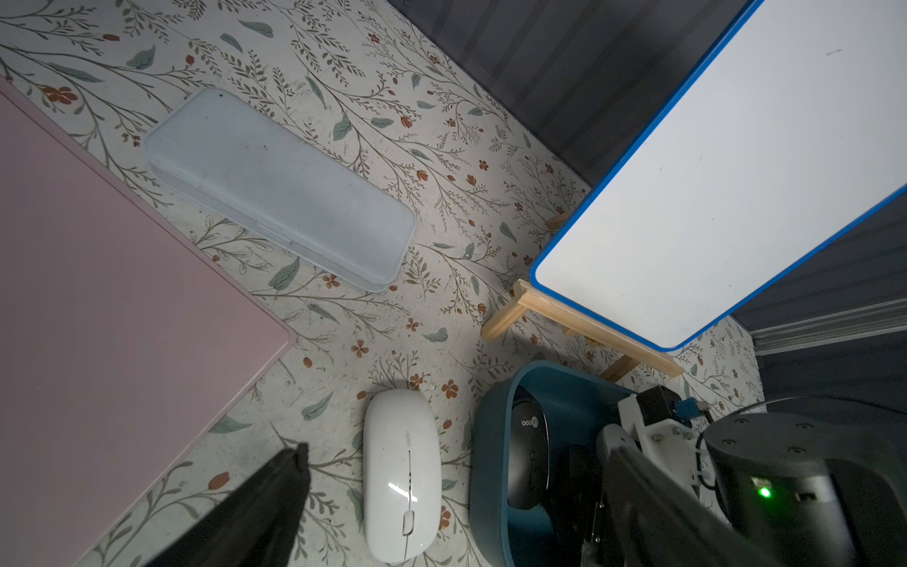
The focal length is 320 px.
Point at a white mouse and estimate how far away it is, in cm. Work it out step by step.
Location: (401, 451)
Edges: (363, 476), (440, 475)
Size in pixels = √((440 − 363)² + (476 − 475)²) = 77 px
Real size ≈ 5.7 cm
Depth = focal length × real size / size in pixels = 320 × 5.7 / 77 = 23.7 cm
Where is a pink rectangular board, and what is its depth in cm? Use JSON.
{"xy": [140, 341], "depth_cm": 20.6}
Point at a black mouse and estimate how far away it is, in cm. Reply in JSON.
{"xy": [527, 471], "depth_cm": 28.4}
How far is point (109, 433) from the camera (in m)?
0.185
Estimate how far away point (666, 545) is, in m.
0.071
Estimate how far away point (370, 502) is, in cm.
22.3
